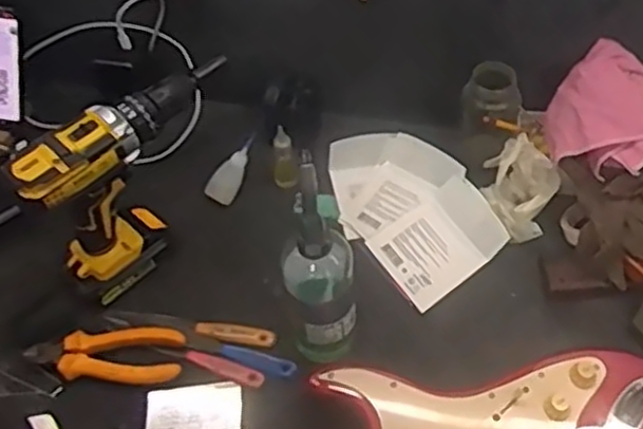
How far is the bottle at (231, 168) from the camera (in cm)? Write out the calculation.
Opposite edges: (254, 133), (216, 203)
Physical size across the line of sight ≈ 9.4 cm
Apparent size = √((254 − 216)² + (203 − 133)²) = 80 px
Focal length ≈ 720 px
Distance = focal length × physical size / apparent size = 720 × 9.4 / 80 = 84.6 cm
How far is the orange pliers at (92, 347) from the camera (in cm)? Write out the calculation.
Opposite edges: (31, 347), (181, 347)
Physical size across the line of sight ≈ 15.0 cm
Apparent size = 181 − 31 = 150 px
Distance = focal length × physical size / apparent size = 720 × 15.0 / 150 = 72.0 cm
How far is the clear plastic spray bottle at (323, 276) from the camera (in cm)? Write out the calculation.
Opposite edges: (312, 167), (322, 362)
Physical size across the line of sight ≈ 18.6 cm
Apparent size = √((322 − 312)² + (362 − 167)²) = 195 px
Distance = focal length × physical size / apparent size = 720 × 18.6 / 195 = 68.7 cm
